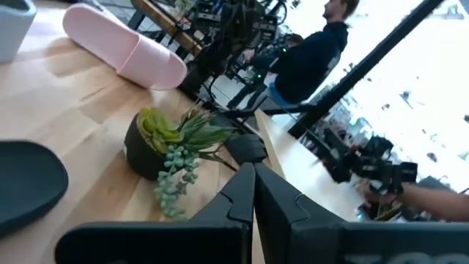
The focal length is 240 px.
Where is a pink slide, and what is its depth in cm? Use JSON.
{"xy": [143, 61], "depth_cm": 49.9}
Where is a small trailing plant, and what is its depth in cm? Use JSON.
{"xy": [179, 141], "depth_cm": 32.7}
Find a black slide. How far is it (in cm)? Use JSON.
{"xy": [33, 172], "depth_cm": 20.1}
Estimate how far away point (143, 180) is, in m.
0.331
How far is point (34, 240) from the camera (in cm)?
19.5
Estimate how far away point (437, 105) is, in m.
3.603
